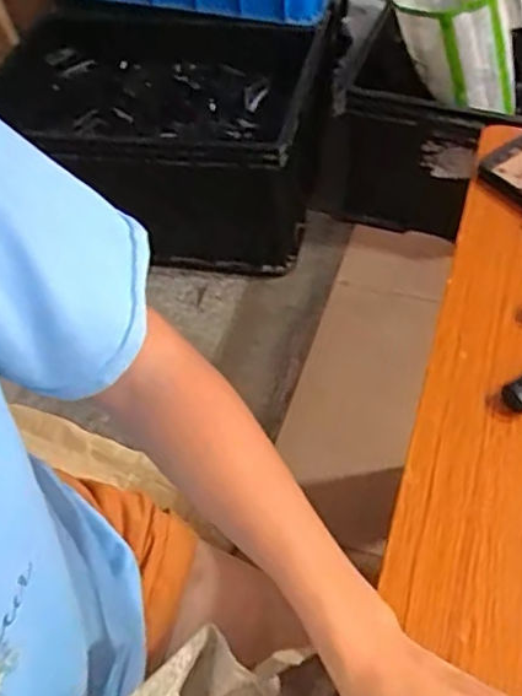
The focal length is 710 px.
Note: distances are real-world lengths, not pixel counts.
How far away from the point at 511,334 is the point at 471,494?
0.451ft

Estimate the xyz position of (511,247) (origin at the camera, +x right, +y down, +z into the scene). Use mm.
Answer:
(205, -82, 563)

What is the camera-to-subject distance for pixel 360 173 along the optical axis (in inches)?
57.48

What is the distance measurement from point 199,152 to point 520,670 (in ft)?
3.647

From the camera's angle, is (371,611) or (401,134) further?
(401,134)

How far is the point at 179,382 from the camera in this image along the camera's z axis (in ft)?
1.310

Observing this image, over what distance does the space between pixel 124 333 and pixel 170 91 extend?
1.306 meters

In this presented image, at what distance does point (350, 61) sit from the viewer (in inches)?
72.54

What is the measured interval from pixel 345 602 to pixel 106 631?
8.25 inches

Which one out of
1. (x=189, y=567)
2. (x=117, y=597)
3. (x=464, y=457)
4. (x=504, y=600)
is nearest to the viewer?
(x=504, y=600)

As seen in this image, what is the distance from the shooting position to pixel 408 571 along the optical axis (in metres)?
0.426

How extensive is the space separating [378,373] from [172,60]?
0.864 m

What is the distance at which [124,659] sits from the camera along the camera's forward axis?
0.522 m

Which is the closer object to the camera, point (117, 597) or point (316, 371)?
point (117, 597)

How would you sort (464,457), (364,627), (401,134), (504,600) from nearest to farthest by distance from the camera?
(364,627), (504,600), (464,457), (401,134)

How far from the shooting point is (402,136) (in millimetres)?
1316

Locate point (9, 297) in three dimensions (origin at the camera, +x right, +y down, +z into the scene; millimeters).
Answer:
(-109, -22, 318)

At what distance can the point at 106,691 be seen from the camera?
0.496 m

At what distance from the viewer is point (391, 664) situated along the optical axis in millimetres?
348

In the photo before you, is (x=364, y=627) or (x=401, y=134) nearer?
(x=364, y=627)

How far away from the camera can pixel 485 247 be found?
566 mm

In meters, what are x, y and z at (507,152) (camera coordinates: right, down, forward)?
(0.224, -0.177, 0.620)

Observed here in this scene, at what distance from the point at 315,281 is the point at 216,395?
1.042 metres
